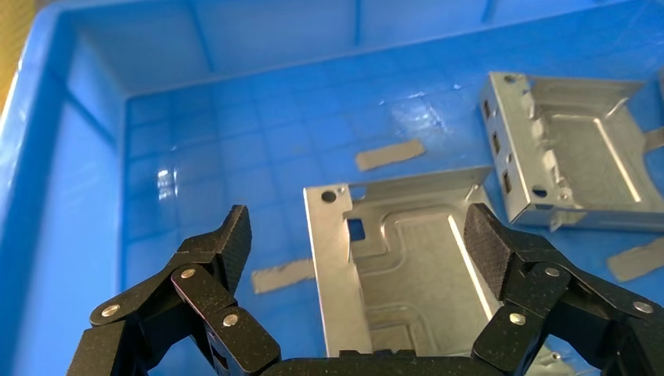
[request] which one closer to camera, the surface at column 130, row 322 or the surface at column 499, row 37? Answer in a sentence.
[reply] Of the surface at column 130, row 322 and the surface at column 499, row 37, the camera is closer to the surface at column 130, row 322.
[request] If you stretched a string from the surface at column 195, row 276 straight to the surface at column 499, row 37, how long would it be? Answer in a sentence.
[reply] The segment joining the surface at column 195, row 276 and the surface at column 499, row 37 has a length of 347mm.
[request] Kindly provide the distance between the surface at column 604, row 289 and the surface at column 146, row 183. Answer in a sentence.
[reply] The straight-line distance between the surface at column 604, row 289 and the surface at column 146, row 183 is 266mm.
[request] More than 400mm between the camera and the surface at column 496, row 78?
[reply] No.
[request] What's the range from the camera to the surface at column 146, row 183? Answer in a sentence.
[reply] From the lens, the surface at column 146, row 183 is about 249mm away.
[request] From this vantage point, how far off is the surface at column 195, row 276? Answer in a sentence.
[reply] Looking through the camera, the surface at column 195, row 276 is about 104mm away.
